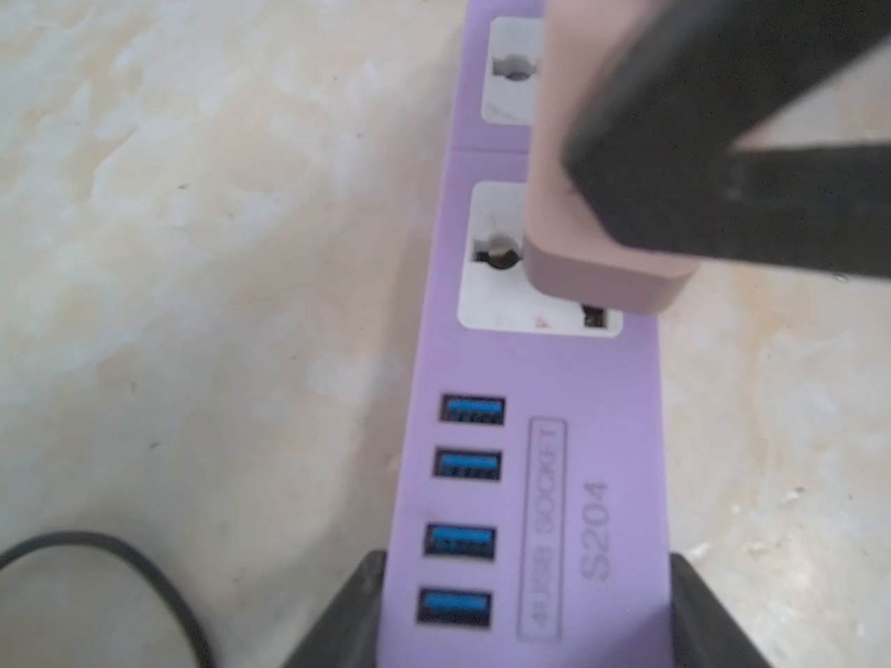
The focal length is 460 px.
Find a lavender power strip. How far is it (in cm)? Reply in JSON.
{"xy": [520, 494], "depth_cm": 7.6}
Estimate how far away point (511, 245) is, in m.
0.095
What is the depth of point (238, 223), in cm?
13.0
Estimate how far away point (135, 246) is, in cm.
12.6
